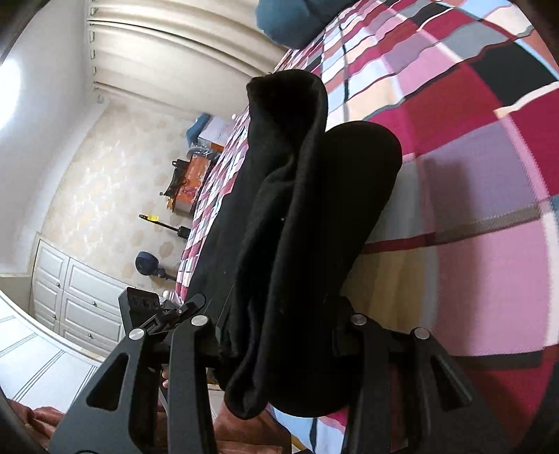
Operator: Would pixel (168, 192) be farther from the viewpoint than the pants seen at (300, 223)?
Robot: yes
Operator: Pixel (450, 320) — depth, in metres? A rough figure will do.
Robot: Its depth is about 0.07 m.
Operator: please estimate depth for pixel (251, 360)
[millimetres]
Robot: Roughly 75 mm.
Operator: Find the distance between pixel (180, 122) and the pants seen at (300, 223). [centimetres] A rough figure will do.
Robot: Close to 280 cm.
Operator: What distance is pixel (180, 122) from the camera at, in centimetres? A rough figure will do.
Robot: Roughly 225 cm.
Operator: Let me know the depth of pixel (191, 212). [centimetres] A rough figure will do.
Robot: 218 cm or so.
